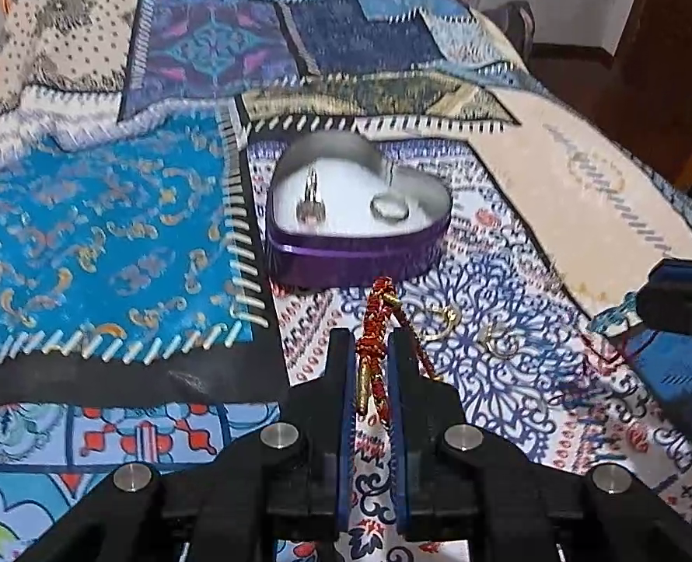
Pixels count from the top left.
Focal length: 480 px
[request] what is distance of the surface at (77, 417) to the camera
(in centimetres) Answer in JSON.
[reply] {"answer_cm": 17.2}
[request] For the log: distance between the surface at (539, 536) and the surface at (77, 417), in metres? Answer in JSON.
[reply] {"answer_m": 0.181}
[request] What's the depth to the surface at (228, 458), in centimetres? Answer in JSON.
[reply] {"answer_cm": 7.9}
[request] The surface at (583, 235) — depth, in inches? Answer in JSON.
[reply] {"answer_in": 11.7}
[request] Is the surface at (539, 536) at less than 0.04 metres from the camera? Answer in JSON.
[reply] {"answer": false}
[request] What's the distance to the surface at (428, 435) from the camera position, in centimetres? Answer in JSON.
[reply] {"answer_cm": 8.6}
